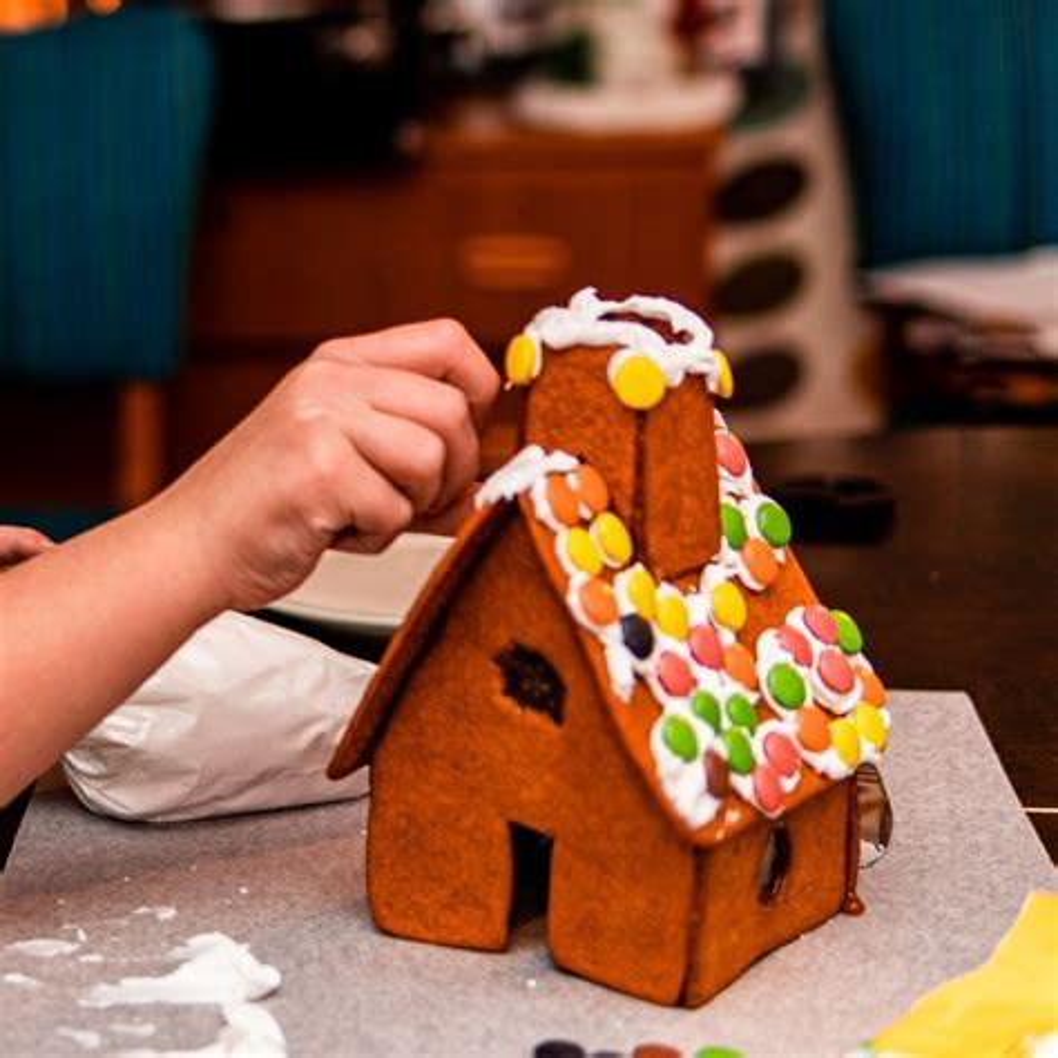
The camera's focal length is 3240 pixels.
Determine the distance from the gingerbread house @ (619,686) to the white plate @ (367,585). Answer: 417mm.
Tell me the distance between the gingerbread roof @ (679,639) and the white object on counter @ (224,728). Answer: 218mm.
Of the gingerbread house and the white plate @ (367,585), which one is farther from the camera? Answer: The white plate.
